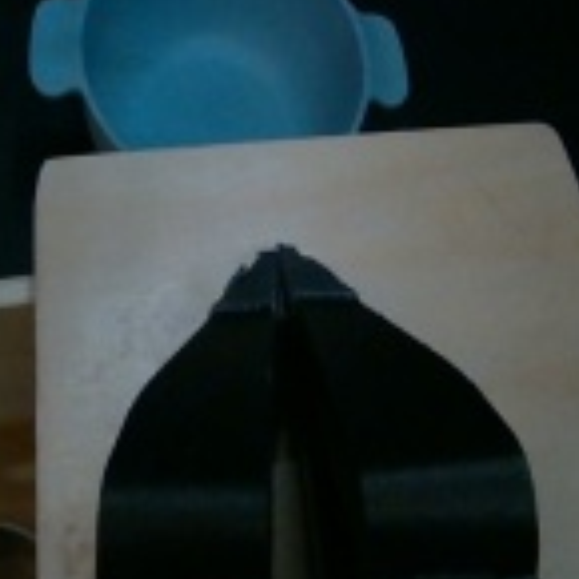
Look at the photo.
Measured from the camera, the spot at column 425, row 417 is 0.08 m away.
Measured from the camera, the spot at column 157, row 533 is 0.07 m away.
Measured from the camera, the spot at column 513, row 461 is 0.08 m away.
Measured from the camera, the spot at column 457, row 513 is 0.07 m away.
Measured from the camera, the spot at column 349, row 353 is 0.10 m away.
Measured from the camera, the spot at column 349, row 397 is 0.09 m away.
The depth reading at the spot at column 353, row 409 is 0.09 m.
